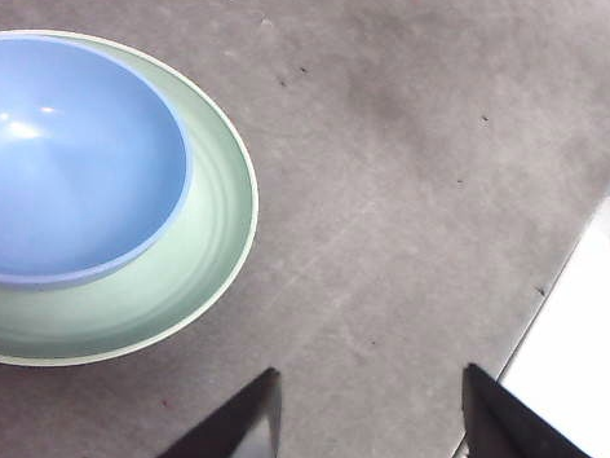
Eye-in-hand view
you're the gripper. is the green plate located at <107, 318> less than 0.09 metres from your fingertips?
no
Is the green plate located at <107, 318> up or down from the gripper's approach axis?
down
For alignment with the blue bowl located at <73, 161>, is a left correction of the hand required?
yes
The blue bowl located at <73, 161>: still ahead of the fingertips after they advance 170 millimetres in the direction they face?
yes
